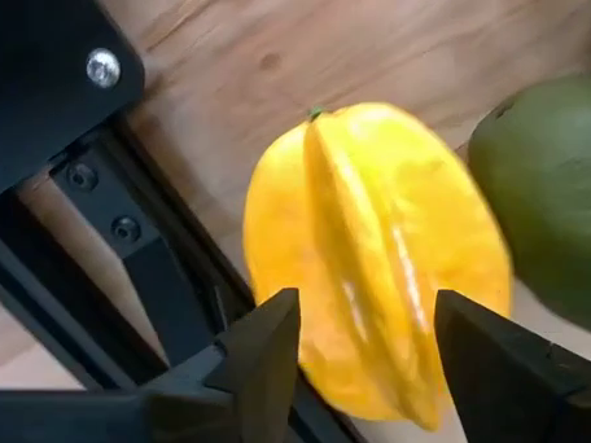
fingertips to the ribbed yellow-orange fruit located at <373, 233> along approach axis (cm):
1.1
